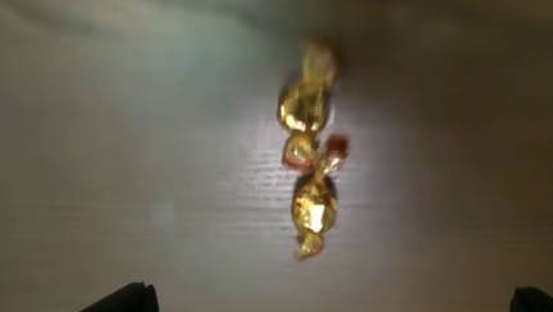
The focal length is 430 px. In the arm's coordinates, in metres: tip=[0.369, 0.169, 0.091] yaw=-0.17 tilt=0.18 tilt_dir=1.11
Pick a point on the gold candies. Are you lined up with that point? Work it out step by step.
Gold candies: pixel (308, 167)
Where the gripper would land: (330, 152)
Offset right in the picture ≈ -0.010 m
Offset up in the picture ≈ -0.006 m
Picture right, in the arm's axes = (cos(yaw), sin(yaw)) = (cos(-0.17), sin(-0.17)) = (0.986, -0.169)
Picture up, in the arm's axes = (-sin(yaw), cos(yaw)) = (0.169, 0.986)
Move = offset right * picture right + offset up * picture up = -0.010 * (0.986, -0.169) + (-0.006) * (0.169, 0.986) = (-0.011, -0.004) m
Goal = tip + move = (0.369, 0.169) + (-0.011, -0.004) = (0.358, 0.165) m
Distance to move = sqrt((-0.011)^2 + (-0.004)^2) = 0.012 m
Lined up (within 0.02 m)? 0.012 < 0.02, so yes
